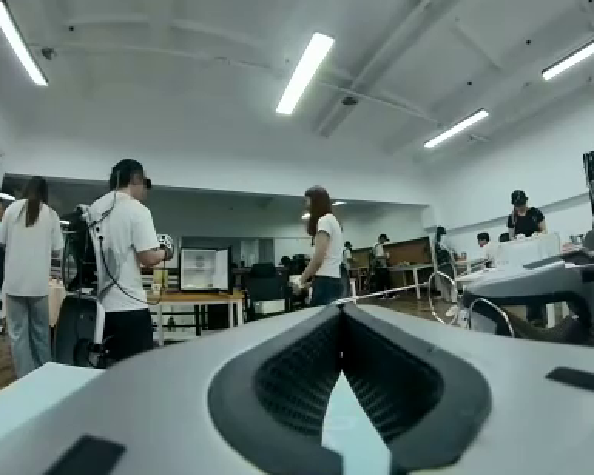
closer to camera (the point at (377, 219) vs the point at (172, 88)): the point at (172, 88)
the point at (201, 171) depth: 3.33 metres
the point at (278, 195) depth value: 3.73 metres
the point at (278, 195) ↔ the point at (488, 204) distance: 4.17 metres
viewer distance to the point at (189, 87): 3.01 metres
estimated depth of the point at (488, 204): 3.76 metres
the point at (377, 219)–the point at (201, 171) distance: 4.22 metres
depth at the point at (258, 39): 2.27 metres
